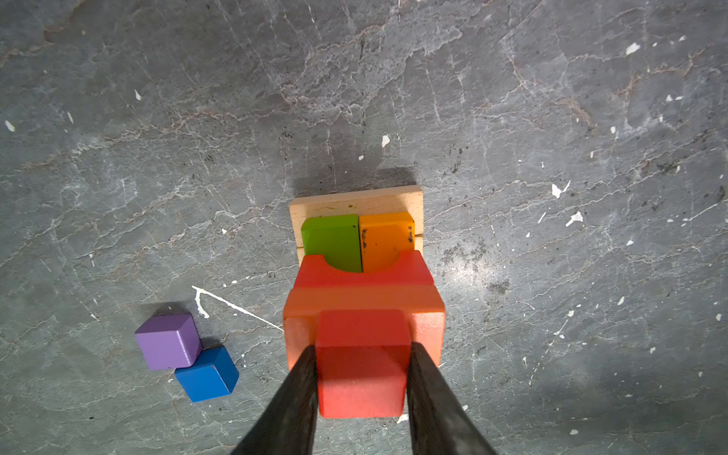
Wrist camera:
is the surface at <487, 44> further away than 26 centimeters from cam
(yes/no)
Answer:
no
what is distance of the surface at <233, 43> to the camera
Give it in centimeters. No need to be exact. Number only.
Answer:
13
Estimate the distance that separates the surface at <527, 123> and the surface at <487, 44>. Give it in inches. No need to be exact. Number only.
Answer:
2
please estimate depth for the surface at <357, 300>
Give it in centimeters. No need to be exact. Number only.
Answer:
10
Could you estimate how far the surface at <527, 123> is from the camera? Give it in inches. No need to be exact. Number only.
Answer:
6
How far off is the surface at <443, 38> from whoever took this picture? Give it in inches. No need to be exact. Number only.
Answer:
5
